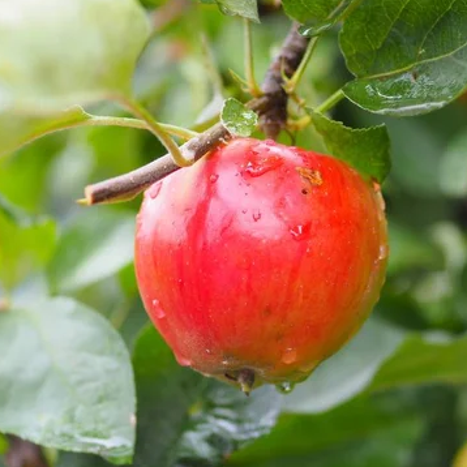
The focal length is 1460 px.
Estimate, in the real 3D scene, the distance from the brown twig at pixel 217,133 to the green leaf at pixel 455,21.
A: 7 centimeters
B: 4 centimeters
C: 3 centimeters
A

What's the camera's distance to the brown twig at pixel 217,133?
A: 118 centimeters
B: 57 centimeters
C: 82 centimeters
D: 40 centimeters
D

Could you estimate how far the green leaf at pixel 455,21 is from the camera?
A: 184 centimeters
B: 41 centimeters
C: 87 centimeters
B

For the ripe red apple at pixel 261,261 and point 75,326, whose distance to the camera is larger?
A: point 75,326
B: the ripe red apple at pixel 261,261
A

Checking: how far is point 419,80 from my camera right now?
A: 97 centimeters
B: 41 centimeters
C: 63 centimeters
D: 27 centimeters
B

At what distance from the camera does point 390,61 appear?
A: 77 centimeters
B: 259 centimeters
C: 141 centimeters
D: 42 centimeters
D

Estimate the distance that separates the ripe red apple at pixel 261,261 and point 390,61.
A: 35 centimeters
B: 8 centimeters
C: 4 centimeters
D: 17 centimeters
B

